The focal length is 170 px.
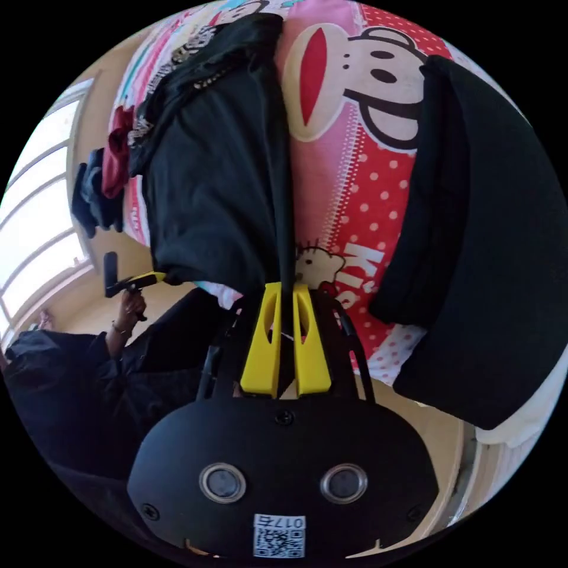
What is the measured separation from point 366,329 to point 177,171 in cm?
34.6

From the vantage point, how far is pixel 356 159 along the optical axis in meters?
0.10

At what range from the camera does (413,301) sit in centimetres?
11.5

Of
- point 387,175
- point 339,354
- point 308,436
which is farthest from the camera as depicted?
point 387,175

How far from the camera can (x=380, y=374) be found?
0.597ft

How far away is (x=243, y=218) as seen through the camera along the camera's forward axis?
0.17 meters

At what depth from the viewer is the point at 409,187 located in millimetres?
89

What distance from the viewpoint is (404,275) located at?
11.2cm

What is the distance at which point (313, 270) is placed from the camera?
0.17 metres

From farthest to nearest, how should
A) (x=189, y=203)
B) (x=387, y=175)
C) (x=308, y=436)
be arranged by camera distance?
(x=189, y=203)
(x=387, y=175)
(x=308, y=436)

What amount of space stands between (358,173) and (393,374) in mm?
232

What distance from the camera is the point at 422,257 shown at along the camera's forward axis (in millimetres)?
99

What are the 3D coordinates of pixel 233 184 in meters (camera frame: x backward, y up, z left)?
(-0.161, 0.117, 0.054)

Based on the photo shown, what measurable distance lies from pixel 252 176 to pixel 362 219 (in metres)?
0.12

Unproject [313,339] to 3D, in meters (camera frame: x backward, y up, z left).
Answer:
(-0.077, -0.025, -0.016)

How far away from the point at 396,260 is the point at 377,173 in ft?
0.24

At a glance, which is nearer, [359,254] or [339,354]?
[339,354]

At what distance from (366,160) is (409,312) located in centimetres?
13.4

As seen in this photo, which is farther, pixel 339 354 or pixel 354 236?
pixel 354 236

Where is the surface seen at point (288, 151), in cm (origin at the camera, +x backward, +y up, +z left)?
(-12.2, 12.6, -0.7)

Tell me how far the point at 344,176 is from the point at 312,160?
0.03m

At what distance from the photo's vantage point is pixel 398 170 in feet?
0.30

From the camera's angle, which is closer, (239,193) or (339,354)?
(339,354)
